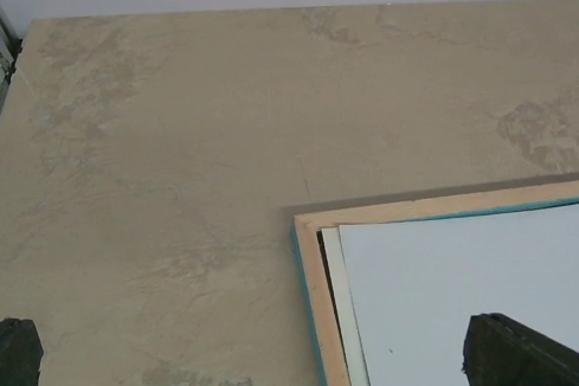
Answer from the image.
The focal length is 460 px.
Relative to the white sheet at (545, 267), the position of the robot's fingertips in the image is lower.
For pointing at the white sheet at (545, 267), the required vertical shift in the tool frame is down.
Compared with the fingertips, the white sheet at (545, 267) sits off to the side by 21.6 centimetres to the right.
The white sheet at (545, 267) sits 33.5 centimetres from the camera.
